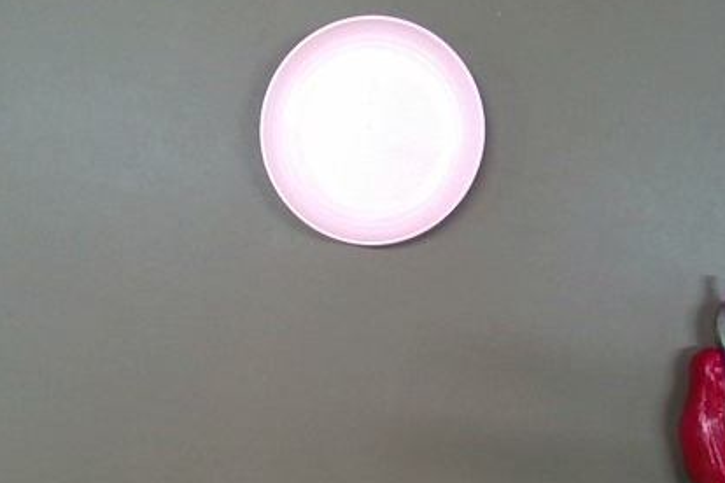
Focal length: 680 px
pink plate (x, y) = x=373, y=130
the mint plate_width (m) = Not in view
